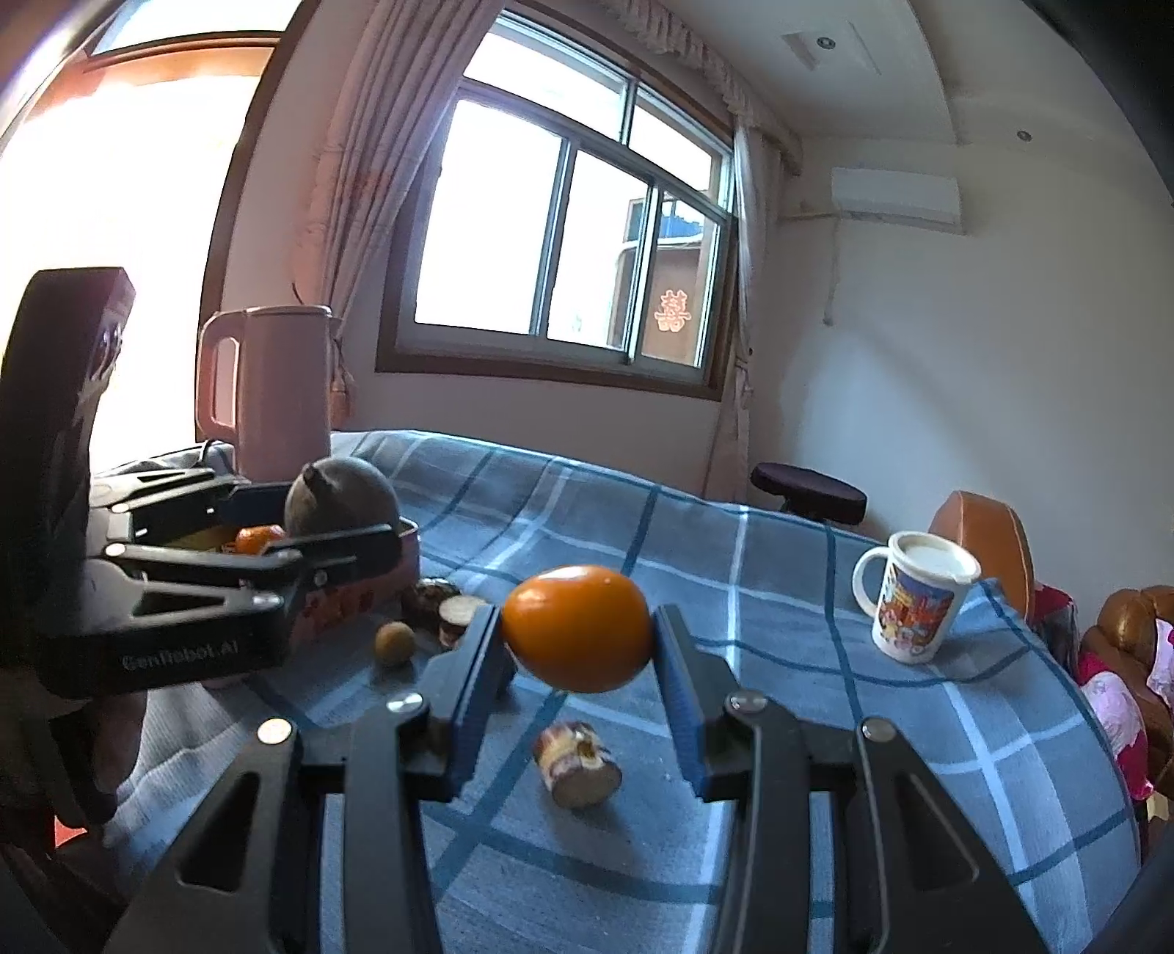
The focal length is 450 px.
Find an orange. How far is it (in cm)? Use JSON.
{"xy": [577, 627], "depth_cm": 10.3}
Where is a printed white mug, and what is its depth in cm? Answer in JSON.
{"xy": [931, 574], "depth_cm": 27.0}
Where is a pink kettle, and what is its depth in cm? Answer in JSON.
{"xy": [275, 385], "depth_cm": 43.6}
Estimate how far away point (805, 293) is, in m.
2.18
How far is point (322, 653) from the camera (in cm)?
23.8
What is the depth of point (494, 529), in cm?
45.7
